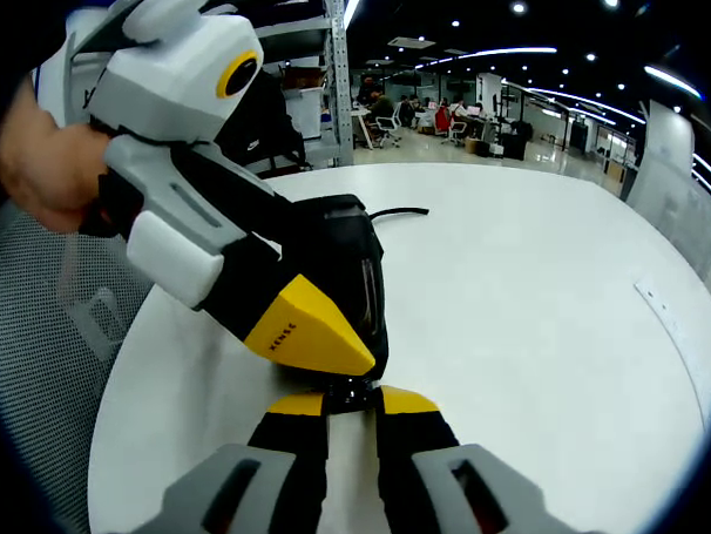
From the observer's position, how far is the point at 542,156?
368.3 centimetres

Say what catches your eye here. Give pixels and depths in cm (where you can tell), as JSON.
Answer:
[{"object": "case", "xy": [347, 257], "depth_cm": 10.5}, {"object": "mesh chair", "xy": [58, 323]}]

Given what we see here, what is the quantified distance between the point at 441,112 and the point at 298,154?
461.9 centimetres

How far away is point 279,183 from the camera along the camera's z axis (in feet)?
1.420

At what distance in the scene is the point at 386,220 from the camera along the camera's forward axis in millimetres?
287

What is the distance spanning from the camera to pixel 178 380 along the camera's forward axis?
5.00 inches

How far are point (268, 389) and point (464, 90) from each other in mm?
6665

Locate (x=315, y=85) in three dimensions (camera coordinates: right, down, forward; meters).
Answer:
(-0.186, -0.843, 0.913)

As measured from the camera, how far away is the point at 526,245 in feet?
0.772

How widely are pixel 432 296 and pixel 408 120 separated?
564.9 centimetres

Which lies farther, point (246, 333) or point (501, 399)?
point (501, 399)

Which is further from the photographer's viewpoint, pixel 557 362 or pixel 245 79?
pixel 557 362

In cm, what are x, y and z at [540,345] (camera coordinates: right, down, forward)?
(13.4, 5.6, 13.6)

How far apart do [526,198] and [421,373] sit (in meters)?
0.384

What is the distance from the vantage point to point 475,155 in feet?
12.117

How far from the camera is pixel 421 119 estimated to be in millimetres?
4477

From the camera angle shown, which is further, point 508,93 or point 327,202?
point 508,93

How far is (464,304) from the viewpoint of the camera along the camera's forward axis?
0.176m
